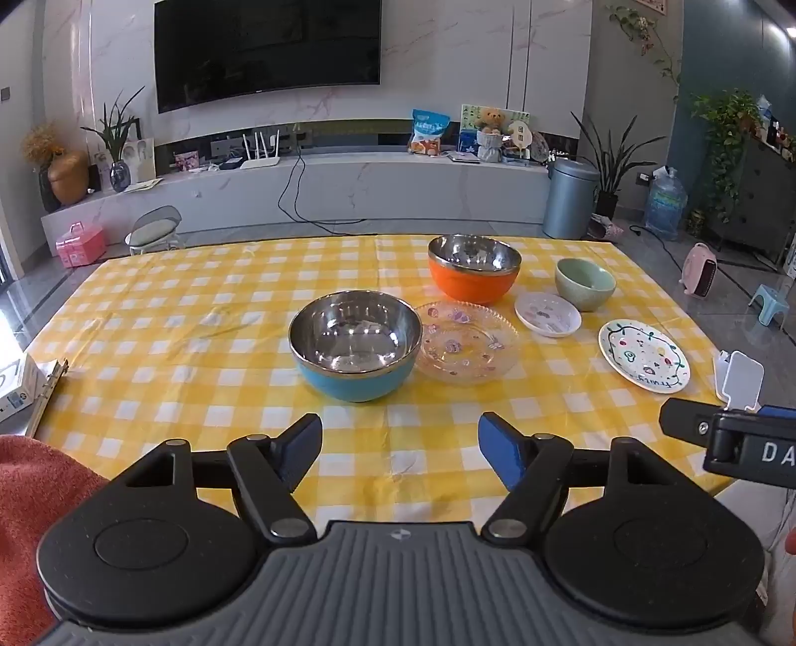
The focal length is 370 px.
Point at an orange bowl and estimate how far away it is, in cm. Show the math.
Location: (454, 272)
Opposite edges: (429, 261), (517, 276)
Size in the image = √((517 − 429)² + (276 − 261)²) = 89 px
True size ≈ 10.8 cm
Depth = focal length × true size ÷ size in the image = 370 × 10.8 ÷ 89 = 44.9 cm
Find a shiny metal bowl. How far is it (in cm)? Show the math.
Location: (471, 254)
Opposite edges: (428, 247), (521, 262)
Size in the image = √((521 − 428)² + (262 − 247)²) = 94 px
True size ≈ 12.2 cm
Depth = focal length × true size ÷ size in the image = 370 × 12.2 ÷ 94 = 48.0 cm
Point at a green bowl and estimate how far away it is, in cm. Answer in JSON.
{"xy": [587, 290], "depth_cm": 43.9}
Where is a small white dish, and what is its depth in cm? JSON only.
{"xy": [548, 315], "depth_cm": 46.6}
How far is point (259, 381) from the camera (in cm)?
36.4
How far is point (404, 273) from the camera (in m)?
0.543
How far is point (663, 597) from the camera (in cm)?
3.4
